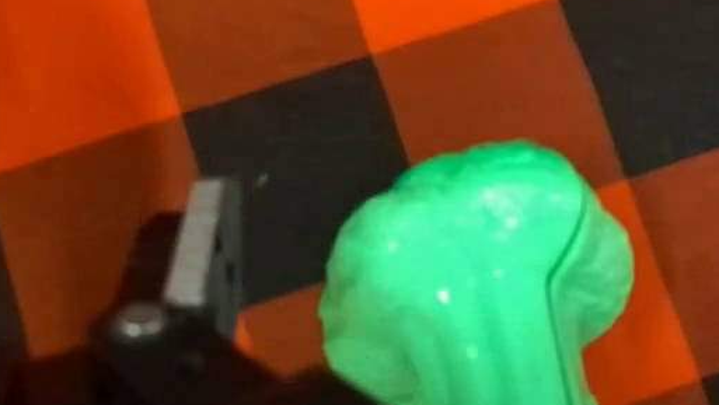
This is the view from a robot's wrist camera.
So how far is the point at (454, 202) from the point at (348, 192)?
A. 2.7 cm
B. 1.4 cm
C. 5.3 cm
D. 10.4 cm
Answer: C.
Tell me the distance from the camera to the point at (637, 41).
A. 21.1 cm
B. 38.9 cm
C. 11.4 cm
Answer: A.
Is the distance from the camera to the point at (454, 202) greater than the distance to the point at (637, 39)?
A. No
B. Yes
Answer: A.
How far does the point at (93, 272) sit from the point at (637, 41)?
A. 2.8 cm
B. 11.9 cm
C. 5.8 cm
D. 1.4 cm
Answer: B.
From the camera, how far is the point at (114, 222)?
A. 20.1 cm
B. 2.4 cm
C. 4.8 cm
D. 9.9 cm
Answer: A.
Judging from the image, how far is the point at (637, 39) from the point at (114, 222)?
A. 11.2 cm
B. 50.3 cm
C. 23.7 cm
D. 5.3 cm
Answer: A.
